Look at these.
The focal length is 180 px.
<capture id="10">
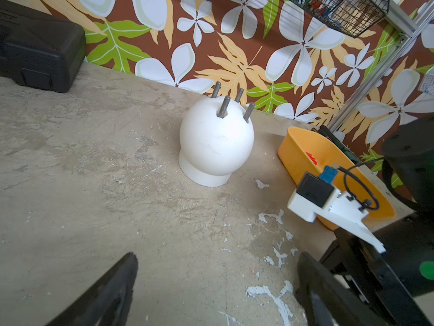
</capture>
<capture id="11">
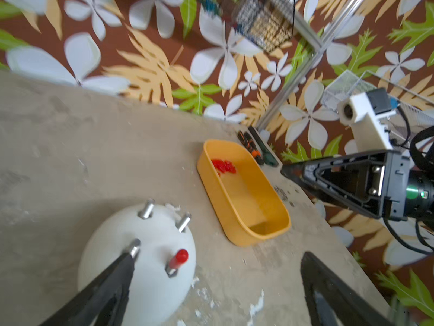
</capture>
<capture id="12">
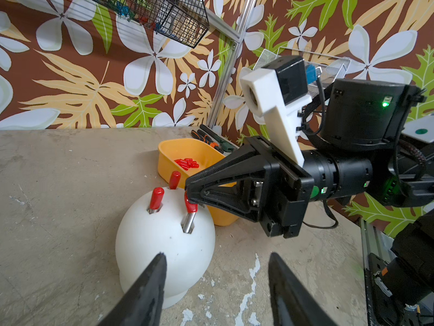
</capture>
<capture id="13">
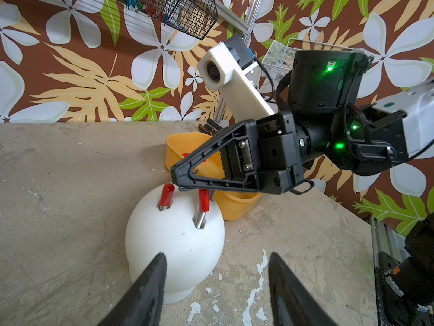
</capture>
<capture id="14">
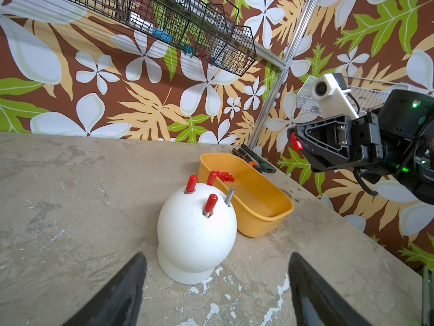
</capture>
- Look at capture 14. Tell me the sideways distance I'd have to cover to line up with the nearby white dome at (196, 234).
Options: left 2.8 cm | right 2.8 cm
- left 2.8 cm
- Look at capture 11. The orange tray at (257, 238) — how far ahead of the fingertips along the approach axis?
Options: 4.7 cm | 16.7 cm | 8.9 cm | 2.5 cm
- 16.7 cm
